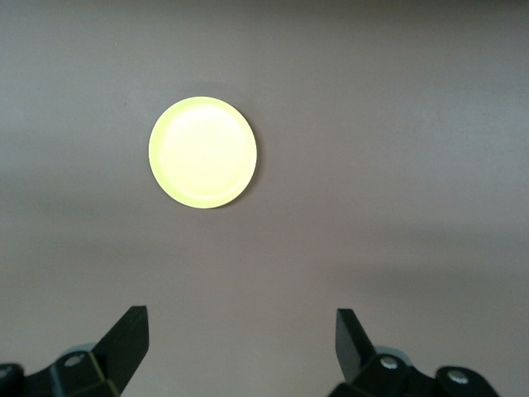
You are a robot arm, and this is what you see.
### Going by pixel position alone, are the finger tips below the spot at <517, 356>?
No.

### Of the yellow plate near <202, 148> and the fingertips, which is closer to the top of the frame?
The yellow plate near <202, 148> is nearer the top of the frame than the fingertips.

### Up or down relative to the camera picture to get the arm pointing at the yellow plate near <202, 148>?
Head up to aim at the yellow plate near <202, 148>.

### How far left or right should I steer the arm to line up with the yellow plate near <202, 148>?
My estimate is 9.5 cm left.

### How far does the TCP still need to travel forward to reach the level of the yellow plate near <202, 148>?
About 40.5 cm along the axis.

